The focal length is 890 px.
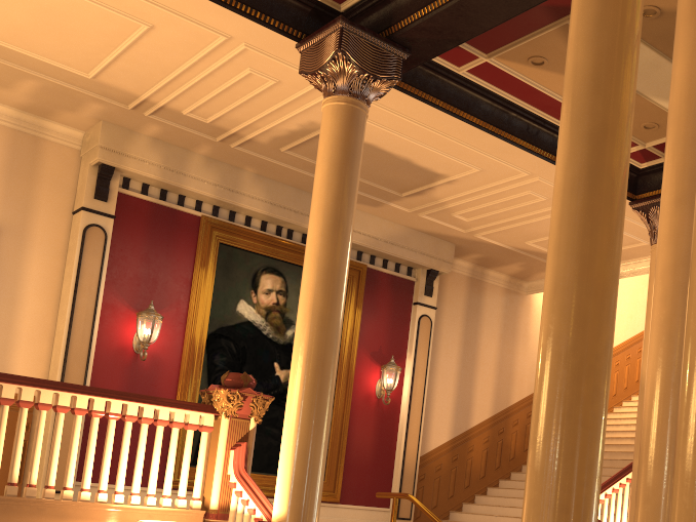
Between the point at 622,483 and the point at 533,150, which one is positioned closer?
the point at 533,150

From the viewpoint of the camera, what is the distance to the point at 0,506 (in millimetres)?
6716

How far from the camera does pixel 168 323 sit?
11511 millimetres

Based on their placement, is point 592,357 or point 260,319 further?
point 260,319

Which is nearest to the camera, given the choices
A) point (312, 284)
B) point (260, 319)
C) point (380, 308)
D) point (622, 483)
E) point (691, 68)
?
point (691, 68)

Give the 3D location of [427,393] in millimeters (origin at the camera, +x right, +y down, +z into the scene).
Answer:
(1241, 2042, 13866)

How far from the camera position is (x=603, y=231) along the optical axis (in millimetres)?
4043

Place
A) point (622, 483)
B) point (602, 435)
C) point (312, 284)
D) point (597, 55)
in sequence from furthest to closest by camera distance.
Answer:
point (622, 483) → point (312, 284) → point (597, 55) → point (602, 435)

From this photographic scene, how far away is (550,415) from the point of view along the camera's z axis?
152 inches

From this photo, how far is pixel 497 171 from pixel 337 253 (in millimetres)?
4306

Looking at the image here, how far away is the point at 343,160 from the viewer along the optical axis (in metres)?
7.25

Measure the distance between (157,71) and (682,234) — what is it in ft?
21.2

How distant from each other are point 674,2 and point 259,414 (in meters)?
4.68

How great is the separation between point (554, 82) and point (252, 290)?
5346 mm

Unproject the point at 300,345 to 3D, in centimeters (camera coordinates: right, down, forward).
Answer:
(-36, 64, 691)

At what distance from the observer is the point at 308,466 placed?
21.8 feet

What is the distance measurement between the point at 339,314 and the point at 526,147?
3.16 meters

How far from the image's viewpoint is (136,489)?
287 inches

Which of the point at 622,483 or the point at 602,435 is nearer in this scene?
the point at 602,435

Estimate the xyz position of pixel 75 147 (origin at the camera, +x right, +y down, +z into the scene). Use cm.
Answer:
(-316, -126, 1153)

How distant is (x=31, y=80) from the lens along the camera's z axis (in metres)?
10.4

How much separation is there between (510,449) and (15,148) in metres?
8.51

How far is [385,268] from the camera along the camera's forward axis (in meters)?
13.5
